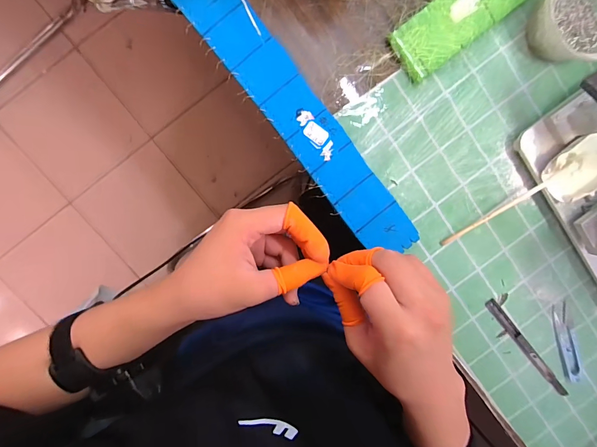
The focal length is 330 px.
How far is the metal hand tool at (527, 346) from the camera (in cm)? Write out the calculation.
Opposite edges: (488, 301), (564, 396)
Real size parallel to the image plane ≈ 14.9 cm
Size in pixels = √((564 − 488)² + (396 − 301)²) = 122 px
Distance = focal length × real size ÷ size in pixels = 330 × 14.9 ÷ 122 = 40.3 cm
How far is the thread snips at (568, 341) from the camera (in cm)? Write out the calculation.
Opposite edges: (556, 304), (575, 382)
Real size parallel to the image plane ≈ 9.8 cm
Size in pixels = √((575 − 556)² + (382 − 304)²) = 80 px
Distance = focal length × real size ÷ size in pixels = 330 × 9.8 ÷ 80 = 40.4 cm
